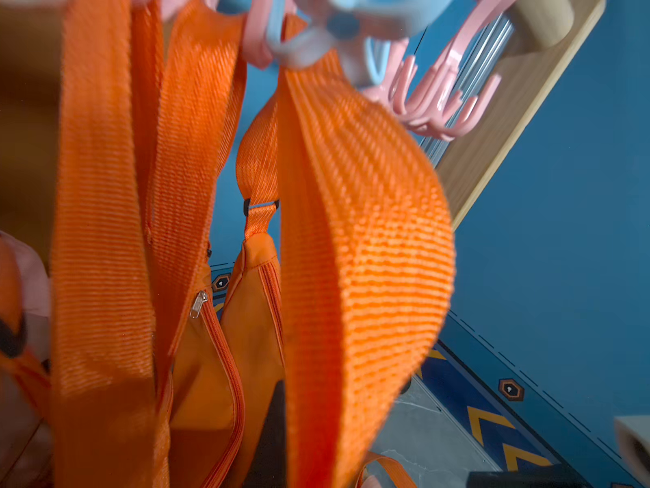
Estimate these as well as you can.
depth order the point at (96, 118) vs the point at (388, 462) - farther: The point at (388, 462).
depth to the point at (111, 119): 0.062 m.
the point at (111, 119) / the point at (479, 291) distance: 0.731 m.
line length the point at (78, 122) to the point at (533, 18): 0.267 m.
